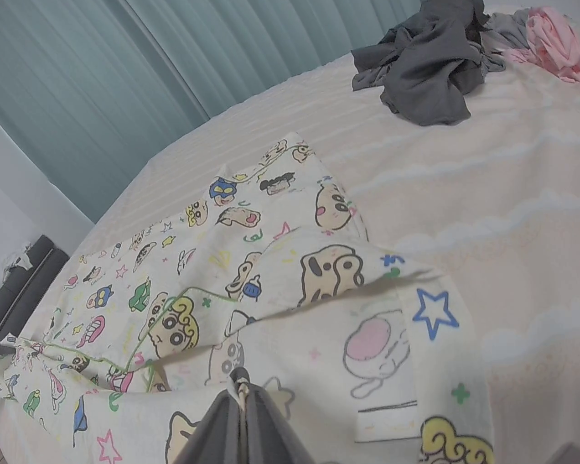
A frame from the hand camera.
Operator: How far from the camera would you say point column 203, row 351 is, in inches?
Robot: 6 inches
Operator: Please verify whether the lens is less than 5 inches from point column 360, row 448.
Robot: yes
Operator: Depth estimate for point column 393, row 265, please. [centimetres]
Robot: 12 centimetres
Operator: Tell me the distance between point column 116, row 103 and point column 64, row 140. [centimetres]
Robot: 65 centimetres
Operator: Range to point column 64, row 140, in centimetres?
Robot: 134 centimetres
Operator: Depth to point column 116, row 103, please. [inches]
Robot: 50 inches
